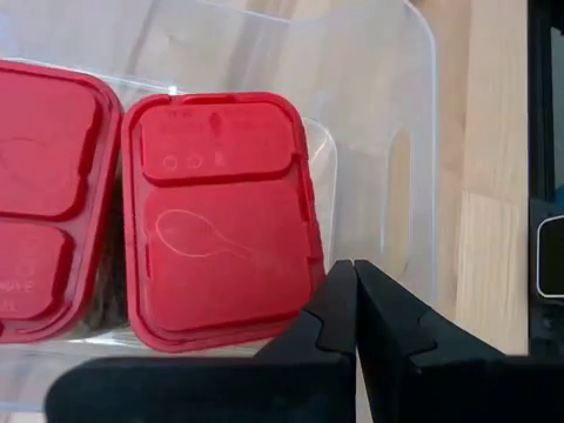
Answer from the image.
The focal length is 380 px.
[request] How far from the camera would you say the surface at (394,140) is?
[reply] The depth is 20.9 cm.
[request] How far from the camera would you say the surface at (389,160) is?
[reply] The depth is 20.5 cm.
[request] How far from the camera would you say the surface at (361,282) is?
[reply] The depth is 8.7 cm.
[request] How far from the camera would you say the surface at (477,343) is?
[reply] The depth is 5.9 cm.
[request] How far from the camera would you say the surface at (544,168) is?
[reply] The depth is 22.2 cm.
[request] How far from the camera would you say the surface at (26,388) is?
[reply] The depth is 15.2 cm.
